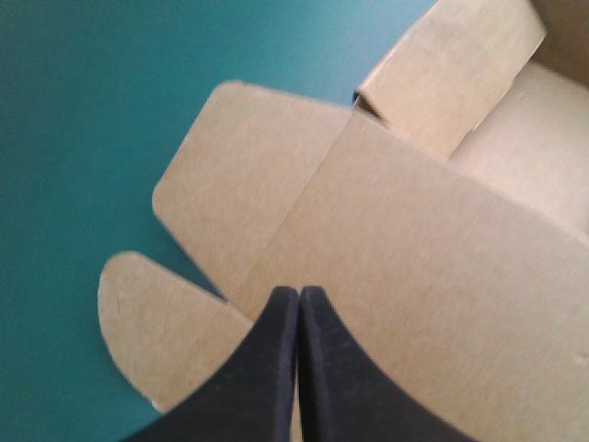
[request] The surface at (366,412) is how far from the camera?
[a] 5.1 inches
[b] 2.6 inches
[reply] b
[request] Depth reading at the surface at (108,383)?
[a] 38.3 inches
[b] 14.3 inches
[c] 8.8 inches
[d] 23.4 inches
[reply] b
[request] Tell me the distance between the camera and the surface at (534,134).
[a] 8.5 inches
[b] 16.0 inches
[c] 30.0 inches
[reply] b
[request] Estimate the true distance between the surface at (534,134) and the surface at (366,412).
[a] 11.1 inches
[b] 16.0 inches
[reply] b
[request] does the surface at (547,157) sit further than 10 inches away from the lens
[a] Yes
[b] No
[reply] a
